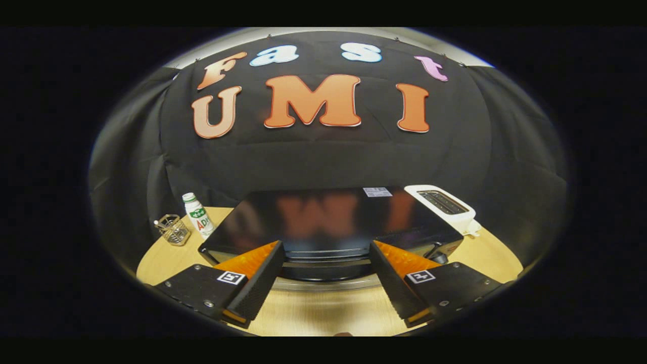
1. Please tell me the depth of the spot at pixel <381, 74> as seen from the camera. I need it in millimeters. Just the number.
466
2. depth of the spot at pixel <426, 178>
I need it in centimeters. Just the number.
66.8
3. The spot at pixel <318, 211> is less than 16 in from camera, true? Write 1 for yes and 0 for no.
1
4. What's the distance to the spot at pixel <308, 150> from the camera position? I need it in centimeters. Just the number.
62.3
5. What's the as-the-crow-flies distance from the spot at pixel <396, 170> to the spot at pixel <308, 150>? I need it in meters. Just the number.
0.377
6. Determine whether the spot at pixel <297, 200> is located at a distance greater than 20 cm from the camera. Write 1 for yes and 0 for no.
1
